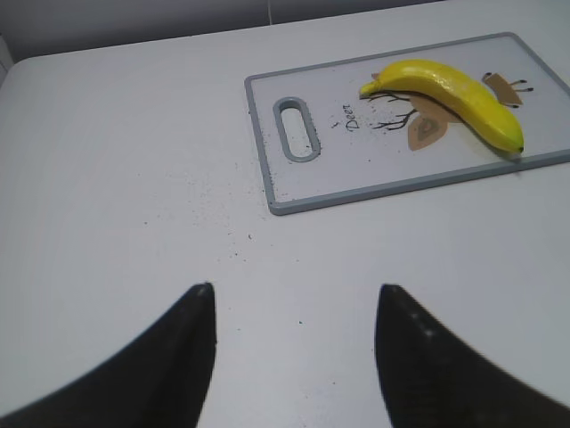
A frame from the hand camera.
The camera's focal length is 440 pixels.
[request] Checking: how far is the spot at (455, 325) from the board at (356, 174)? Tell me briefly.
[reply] Straight line: 6.8 inches.
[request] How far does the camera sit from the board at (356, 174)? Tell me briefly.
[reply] Around 17.7 inches.
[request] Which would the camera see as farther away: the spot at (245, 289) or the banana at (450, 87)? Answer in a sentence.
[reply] My answer is the banana at (450, 87).
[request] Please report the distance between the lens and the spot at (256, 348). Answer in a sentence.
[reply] Its depth is about 13.7 inches.
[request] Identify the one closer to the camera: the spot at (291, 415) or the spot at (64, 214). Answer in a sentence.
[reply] The spot at (291, 415) is nearer the lens.
